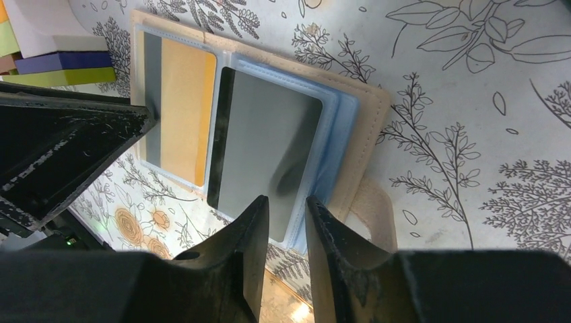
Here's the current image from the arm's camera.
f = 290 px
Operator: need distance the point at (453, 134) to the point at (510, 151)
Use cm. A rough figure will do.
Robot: 2cm
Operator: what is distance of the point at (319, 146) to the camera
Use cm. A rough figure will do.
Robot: 14cm
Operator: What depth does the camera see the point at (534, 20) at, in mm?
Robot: 93mm
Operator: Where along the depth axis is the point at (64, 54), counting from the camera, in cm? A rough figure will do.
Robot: 18cm
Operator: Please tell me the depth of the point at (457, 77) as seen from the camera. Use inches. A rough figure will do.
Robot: 4in
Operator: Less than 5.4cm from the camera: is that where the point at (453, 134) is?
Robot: no
